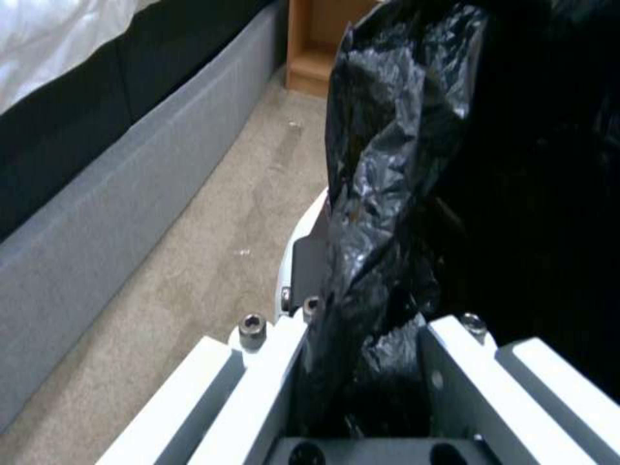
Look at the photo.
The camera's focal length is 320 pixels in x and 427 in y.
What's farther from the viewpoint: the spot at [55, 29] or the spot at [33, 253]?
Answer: The spot at [33, 253]
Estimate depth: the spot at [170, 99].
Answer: 65.0 cm
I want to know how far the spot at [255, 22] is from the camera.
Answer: 96.5 cm
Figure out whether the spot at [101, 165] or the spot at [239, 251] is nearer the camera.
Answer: The spot at [101, 165]
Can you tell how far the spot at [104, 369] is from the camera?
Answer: 49.7 cm
